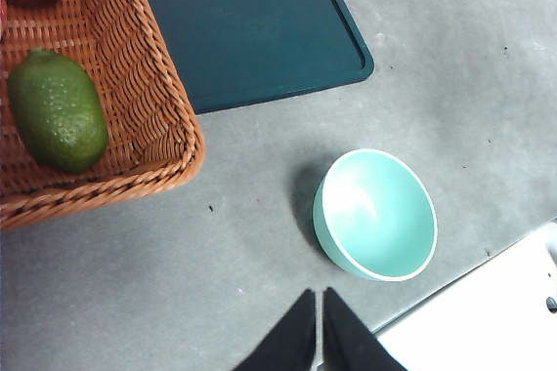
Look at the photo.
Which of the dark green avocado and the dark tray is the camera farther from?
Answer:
For the dark green avocado versus the dark tray, the deeper object is the dark tray.
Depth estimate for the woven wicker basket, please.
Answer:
Along the camera's viewing axis, the woven wicker basket is 334 millimeters out.
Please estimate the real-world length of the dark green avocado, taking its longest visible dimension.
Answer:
The length of the dark green avocado is about 86 millimeters.
